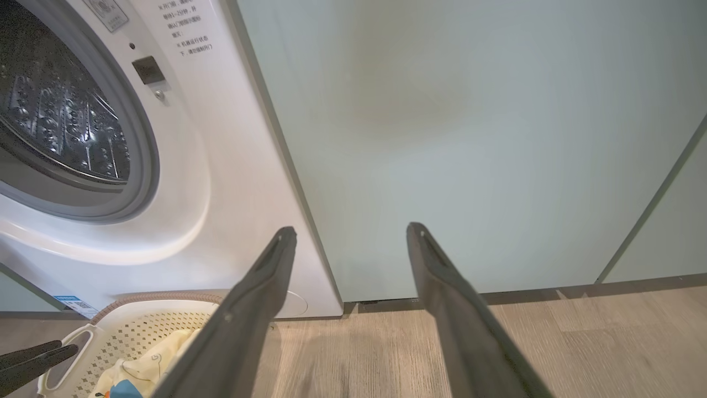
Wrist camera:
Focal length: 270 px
How much farther away does the surface at (101, 129) sit than the surface at (85, 59)? Use meters. Leave out the unit.
0.083

What is the distance between the pale-green cabinet at (469, 139) and the surface at (101, 129), measured point to point? Use meters. Leave out the unit.
0.426

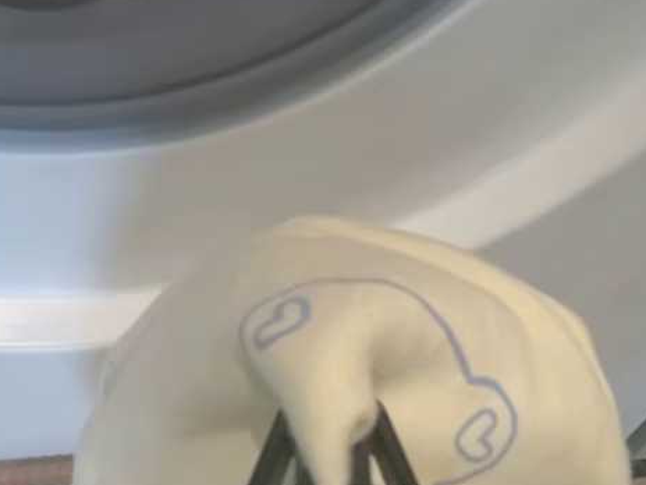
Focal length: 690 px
What is the distance between the surface at (11, 88) and the surface at (125, 3), measured point to point? Use meters. Leave out the unit.
0.041

